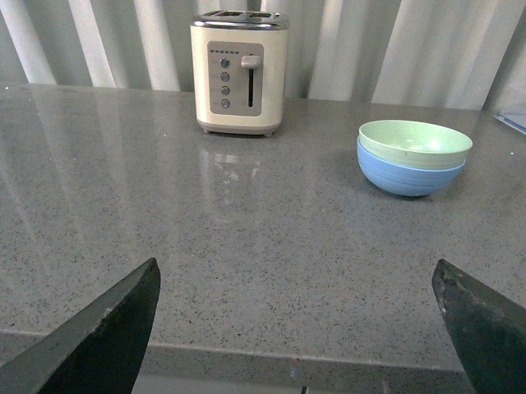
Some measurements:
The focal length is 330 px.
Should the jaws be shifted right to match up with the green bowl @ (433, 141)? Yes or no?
yes
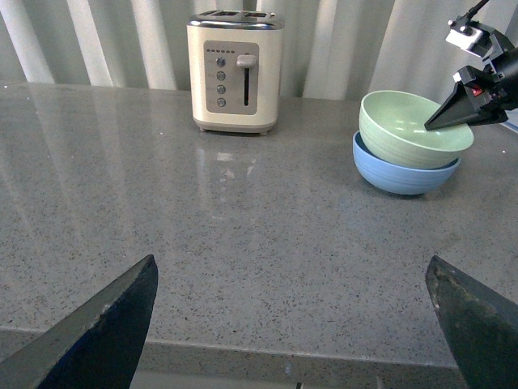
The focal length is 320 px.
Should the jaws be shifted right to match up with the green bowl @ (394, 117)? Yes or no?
yes
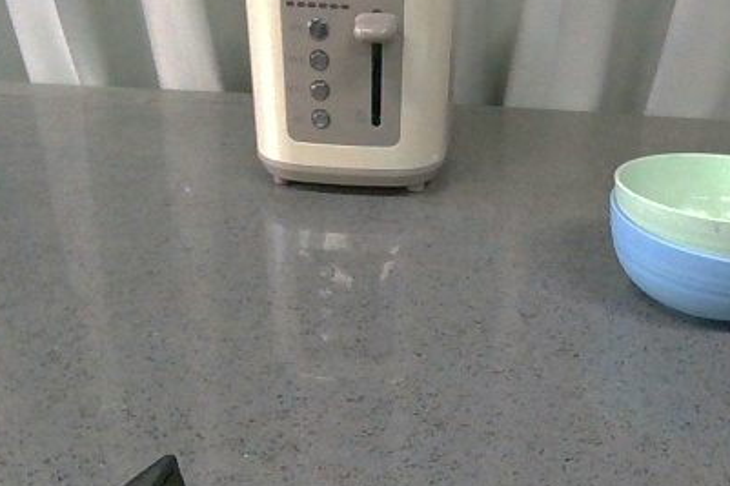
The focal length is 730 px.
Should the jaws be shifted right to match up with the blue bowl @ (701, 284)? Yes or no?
yes
